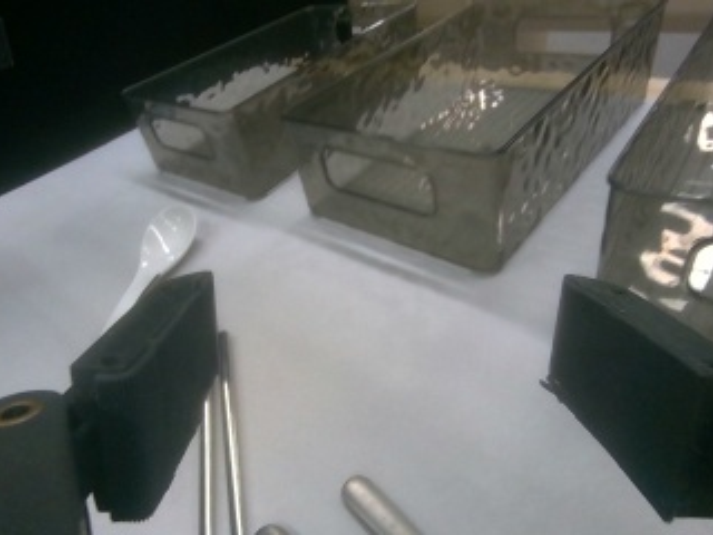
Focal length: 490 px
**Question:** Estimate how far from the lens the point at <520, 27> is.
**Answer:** It's about 436 millimeters away.

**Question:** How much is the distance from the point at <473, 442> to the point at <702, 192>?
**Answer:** Somewhere around 220 millimeters.

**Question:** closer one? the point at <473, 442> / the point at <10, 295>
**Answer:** Going with the point at <473, 442>.

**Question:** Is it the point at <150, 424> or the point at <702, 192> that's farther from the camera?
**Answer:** The point at <702, 192> is farther.

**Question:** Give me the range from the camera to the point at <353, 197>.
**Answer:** The camera is 309 millimeters from the point at <353, 197>.

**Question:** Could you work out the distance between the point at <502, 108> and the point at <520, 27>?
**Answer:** Roughly 75 millimeters in a straight line.

